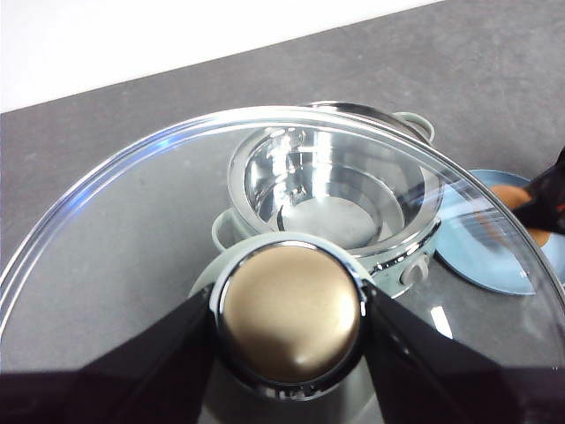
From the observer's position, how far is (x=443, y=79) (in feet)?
2.52

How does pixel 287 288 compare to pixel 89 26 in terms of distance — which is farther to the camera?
pixel 89 26

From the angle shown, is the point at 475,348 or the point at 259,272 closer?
the point at 259,272

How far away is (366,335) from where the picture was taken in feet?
0.37

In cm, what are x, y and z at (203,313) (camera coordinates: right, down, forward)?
(-2.3, 2.7, 10.6)

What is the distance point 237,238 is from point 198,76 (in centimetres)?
49.5

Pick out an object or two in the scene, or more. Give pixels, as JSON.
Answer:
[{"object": "glass lid", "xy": [124, 238]}]

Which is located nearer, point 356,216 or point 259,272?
point 259,272

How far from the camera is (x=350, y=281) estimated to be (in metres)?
0.11

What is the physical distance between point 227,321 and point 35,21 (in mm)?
770

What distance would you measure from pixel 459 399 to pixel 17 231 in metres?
0.65

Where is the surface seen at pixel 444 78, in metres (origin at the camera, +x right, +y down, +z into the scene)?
(0.297, -0.257, 0.769)

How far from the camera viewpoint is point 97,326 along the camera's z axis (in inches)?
18.76

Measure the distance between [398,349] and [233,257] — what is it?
5.2 cm

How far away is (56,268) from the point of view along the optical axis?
20.78 inches

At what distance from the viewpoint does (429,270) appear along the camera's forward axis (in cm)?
50.9

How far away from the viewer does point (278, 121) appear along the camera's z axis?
19.1 cm

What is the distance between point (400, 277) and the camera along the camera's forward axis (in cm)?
41.5
